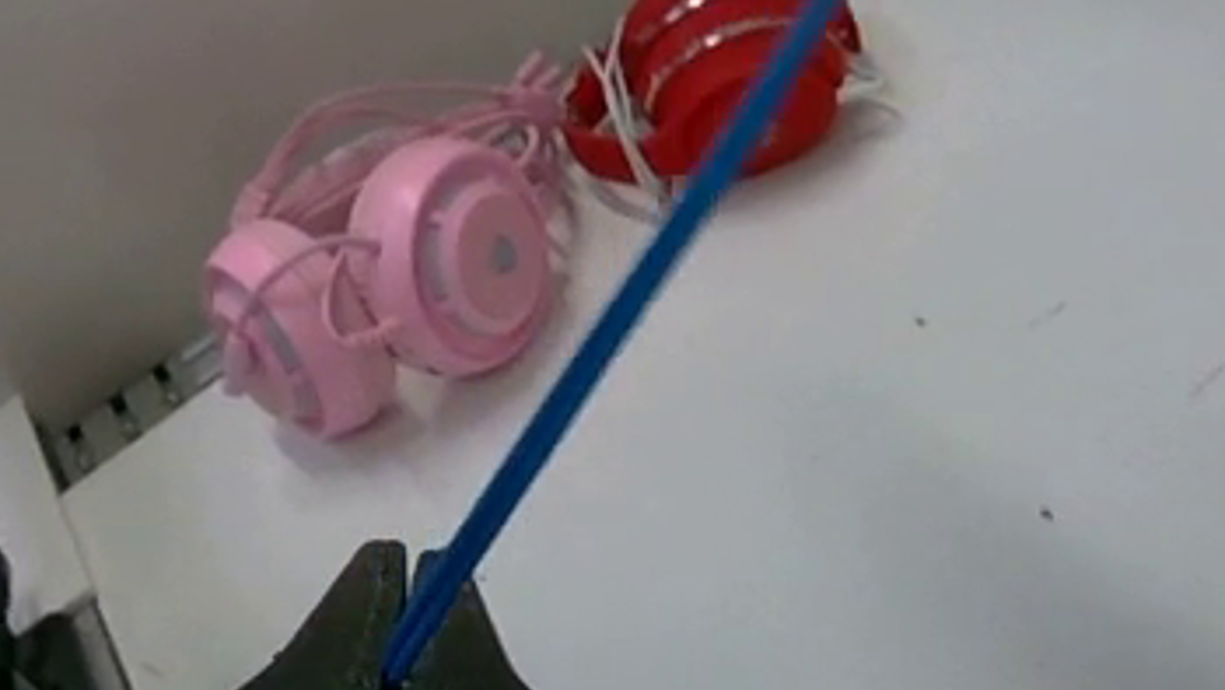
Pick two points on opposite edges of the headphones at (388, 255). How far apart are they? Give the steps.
Real size ≈ 15.6 cm
Edges: (205, 290), (553, 225)
Size in the image = √((553 − 205)² + (290 − 225)²) = 354 px
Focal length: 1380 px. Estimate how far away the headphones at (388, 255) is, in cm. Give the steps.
Distance = focal length × real size ÷ size in the image = 1380 × 15.6 ÷ 354 = 60.8 cm
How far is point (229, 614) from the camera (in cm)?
59.5
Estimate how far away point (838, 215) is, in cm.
60.0
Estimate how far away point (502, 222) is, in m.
0.591
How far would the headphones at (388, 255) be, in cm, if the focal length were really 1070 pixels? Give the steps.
Distance = focal length × real size ÷ size in the image = 1070 × 15.6 ÷ 354 = 47.2 cm
